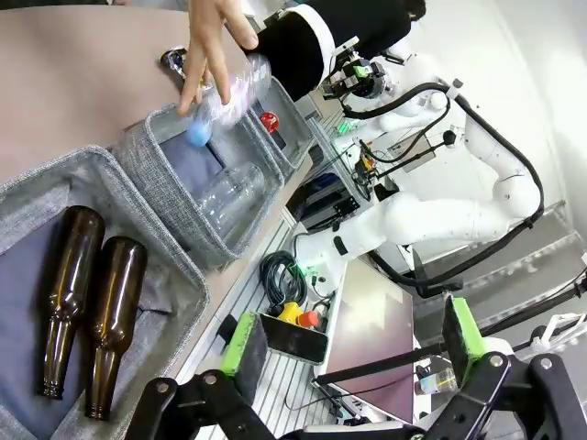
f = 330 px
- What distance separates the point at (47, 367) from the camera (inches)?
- Close to 8.4 inches.
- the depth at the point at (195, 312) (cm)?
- 35.4 centimeters, roughly.
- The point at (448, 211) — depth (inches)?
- Roughly 30.0 inches from the viewpoint.
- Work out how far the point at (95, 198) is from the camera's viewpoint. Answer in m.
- I'd estimate 0.342 meters.
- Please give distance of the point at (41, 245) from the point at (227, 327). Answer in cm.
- About 45.1 centimeters apart.
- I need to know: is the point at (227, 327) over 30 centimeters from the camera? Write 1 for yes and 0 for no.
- 1
